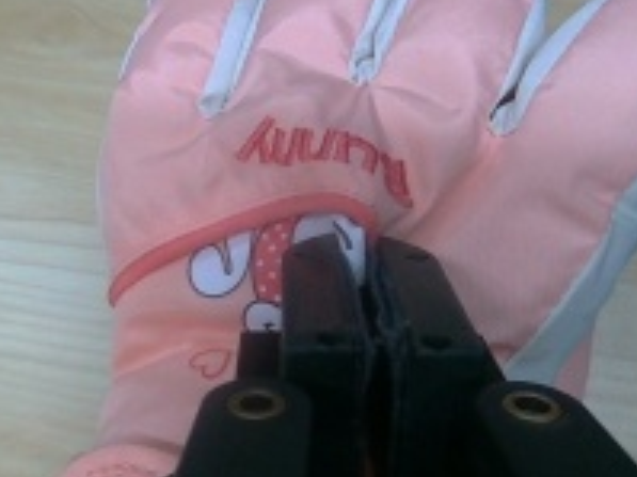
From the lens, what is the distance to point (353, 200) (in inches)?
4.64

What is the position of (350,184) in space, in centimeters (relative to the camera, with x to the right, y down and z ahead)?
(0.5, -0.9, 11.8)

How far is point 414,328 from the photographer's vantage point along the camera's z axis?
0.081m

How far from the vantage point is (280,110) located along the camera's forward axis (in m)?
0.123

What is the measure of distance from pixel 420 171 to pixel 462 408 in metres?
0.055

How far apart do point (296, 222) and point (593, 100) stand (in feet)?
0.175

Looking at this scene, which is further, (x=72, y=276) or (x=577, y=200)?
(x=72, y=276)

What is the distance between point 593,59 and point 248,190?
0.207ft

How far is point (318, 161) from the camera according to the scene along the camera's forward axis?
119 millimetres

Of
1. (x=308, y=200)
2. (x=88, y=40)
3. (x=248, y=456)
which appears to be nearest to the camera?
(x=248, y=456)

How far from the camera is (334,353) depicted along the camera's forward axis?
0.078m

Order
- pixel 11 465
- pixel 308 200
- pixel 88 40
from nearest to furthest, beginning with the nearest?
pixel 308 200
pixel 11 465
pixel 88 40

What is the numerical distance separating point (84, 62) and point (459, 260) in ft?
0.477

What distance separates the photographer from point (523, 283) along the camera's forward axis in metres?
0.118

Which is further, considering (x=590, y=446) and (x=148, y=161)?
(x=148, y=161)

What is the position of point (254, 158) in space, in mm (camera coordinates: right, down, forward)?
(-11, -14, 121)

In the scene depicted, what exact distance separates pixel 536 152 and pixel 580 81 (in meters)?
0.014

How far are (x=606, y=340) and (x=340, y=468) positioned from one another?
11.7 cm

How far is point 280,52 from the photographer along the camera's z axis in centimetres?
12.9

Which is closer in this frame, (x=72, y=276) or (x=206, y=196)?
(x=206, y=196)

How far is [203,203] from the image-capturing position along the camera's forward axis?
122mm

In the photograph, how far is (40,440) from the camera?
0.516 feet

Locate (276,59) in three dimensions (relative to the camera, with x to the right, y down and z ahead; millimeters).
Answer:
(-8, -33, 128)
